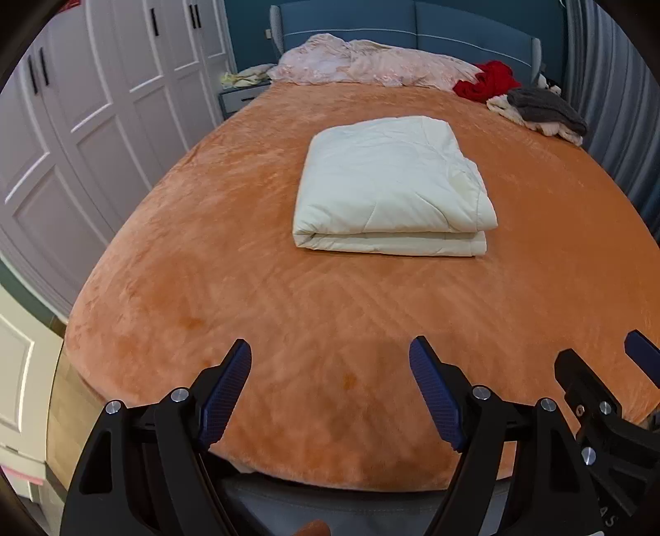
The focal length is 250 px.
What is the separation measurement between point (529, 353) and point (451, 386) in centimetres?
25.3

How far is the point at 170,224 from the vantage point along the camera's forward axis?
0.407 meters

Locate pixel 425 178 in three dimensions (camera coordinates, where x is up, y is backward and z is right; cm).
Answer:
(11.9, -28.1, 11.4)

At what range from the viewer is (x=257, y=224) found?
1.272ft

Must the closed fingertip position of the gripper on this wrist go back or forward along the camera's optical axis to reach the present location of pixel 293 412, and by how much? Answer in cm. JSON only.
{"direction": "forward", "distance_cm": 9.2}

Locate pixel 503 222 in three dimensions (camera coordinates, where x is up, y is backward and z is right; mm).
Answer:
(92, -363, 298)

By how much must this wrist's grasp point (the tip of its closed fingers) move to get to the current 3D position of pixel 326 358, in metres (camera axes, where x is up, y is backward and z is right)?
(-0.051, -0.124, -0.005)

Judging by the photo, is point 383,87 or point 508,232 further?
point 383,87

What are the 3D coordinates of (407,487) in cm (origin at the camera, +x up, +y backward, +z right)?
(-20.0, -17.1, 7.2)

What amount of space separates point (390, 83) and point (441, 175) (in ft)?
3.579

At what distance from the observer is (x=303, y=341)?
268 millimetres

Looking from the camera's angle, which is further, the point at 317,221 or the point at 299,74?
the point at 299,74

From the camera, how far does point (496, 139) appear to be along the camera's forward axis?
591 mm

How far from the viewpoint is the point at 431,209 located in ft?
0.888

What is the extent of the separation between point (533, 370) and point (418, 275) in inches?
7.68

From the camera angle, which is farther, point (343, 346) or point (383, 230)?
point (383, 230)

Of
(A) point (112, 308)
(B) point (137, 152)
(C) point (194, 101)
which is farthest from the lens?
(C) point (194, 101)

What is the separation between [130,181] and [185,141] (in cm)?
52.1

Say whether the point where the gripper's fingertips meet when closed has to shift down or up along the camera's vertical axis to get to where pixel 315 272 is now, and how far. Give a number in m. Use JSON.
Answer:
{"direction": "up", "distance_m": 0.039}

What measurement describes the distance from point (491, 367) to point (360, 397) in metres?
0.150

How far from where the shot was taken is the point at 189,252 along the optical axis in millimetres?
358

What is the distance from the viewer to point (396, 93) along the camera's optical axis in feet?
2.924

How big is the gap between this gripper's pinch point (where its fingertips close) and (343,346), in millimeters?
137

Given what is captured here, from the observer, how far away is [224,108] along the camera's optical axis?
151.9 centimetres

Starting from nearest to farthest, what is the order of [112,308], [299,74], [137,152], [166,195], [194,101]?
[112,308], [166,195], [137,152], [299,74], [194,101]

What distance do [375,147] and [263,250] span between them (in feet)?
0.718

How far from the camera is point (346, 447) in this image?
20.1 cm
